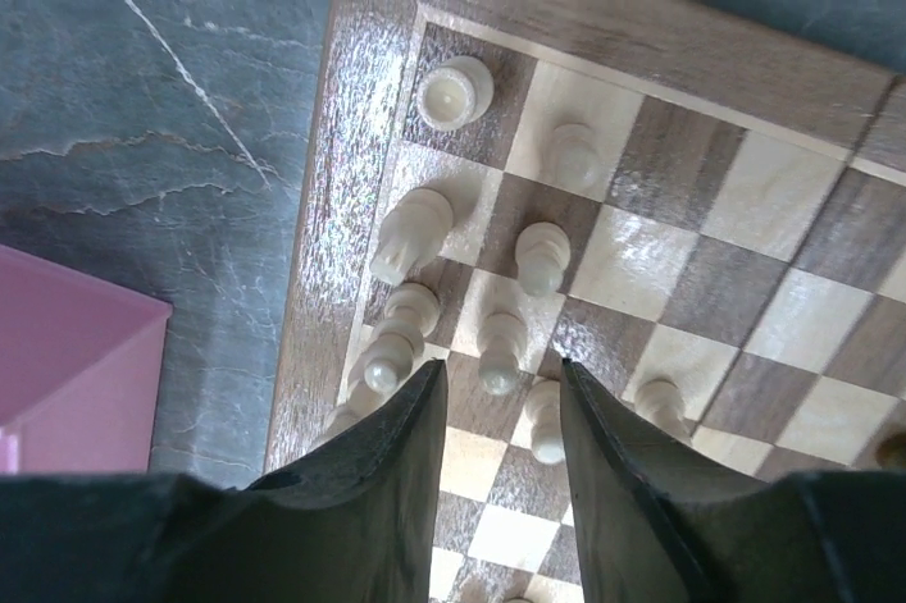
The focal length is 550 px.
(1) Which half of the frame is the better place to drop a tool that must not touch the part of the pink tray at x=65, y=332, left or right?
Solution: right
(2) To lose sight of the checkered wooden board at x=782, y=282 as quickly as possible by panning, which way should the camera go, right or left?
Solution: left
